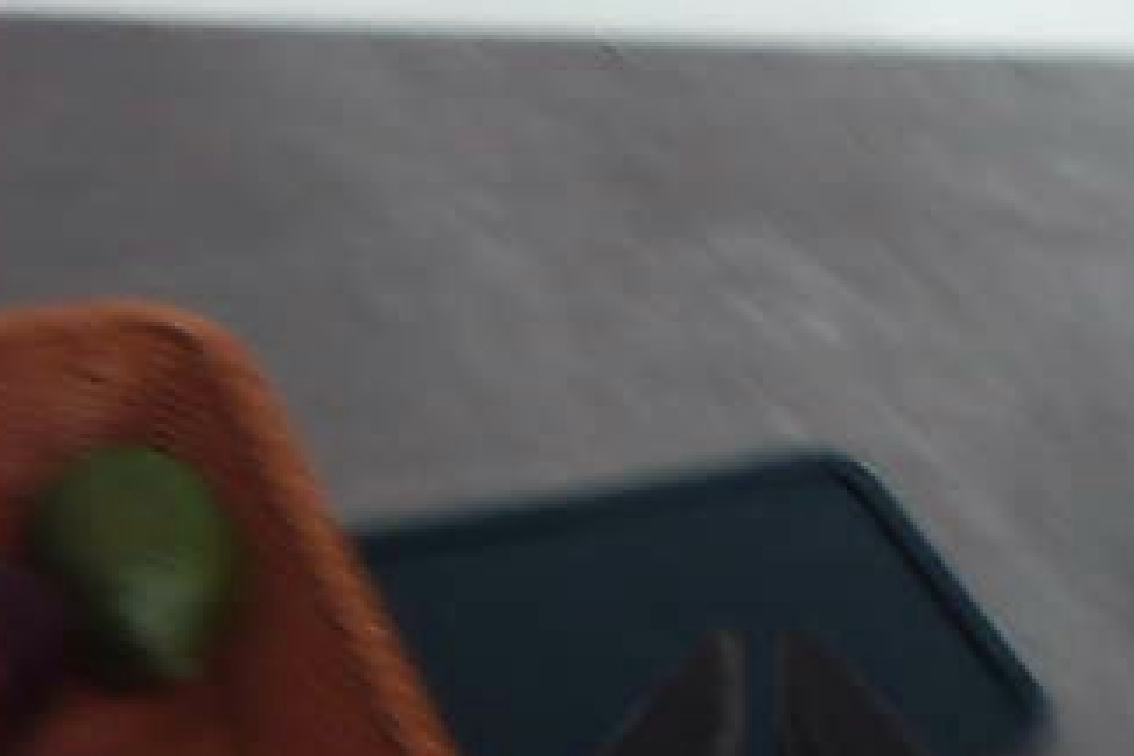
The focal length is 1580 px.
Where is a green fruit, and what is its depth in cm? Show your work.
Position in the image: (131, 530)
Opposite edges: (92, 453), (199, 673)
Span in pixels = √((199 - 92)² + (673 - 453)²) = 245 px
True span ≈ 7.4 cm
Depth = focal length × true span / span in pixels = 1580 × 7.4 / 245 = 47.7 cm
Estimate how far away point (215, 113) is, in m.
0.748
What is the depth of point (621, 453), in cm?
65.8
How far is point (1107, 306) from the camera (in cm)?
91.0
